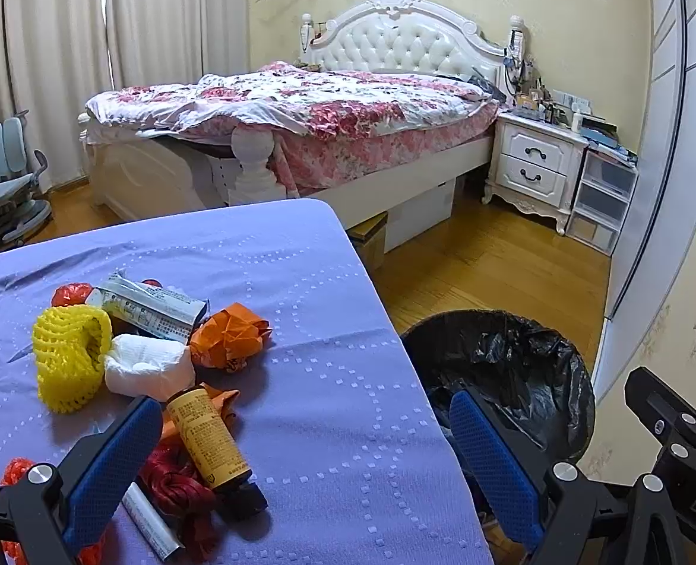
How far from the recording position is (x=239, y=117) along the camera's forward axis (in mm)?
625

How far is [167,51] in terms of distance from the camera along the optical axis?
2.28 meters

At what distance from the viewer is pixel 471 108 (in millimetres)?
1494

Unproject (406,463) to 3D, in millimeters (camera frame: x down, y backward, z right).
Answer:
(95, -176, 33)

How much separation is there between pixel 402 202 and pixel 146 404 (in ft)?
4.50

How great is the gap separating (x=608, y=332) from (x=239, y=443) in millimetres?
1404

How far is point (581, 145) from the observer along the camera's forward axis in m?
1.50

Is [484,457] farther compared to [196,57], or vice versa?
[196,57]

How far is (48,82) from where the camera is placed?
1.64m

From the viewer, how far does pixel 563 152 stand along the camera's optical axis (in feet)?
5.18

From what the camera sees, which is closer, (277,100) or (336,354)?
(336,354)

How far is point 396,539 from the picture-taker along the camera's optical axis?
5.57 inches

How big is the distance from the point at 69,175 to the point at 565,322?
3254mm

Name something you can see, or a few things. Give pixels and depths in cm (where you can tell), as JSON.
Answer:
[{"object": "small tube", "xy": [151, 521], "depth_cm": 12.4}, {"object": "yellow foam net", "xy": [68, 355]}, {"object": "desk chair", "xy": [9, 175], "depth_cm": 150.0}, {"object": "brown bottle", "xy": [207, 439], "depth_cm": 14.8}, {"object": "purple table", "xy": [347, 371], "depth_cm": 22.9}, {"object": "white wad", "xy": [144, 373], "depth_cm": 17.8}]

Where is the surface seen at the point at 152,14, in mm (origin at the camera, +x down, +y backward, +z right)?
(-2182, -2000, -1459)

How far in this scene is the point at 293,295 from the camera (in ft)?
0.95

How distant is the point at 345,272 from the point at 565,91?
2286 millimetres

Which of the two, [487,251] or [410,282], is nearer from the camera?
[410,282]
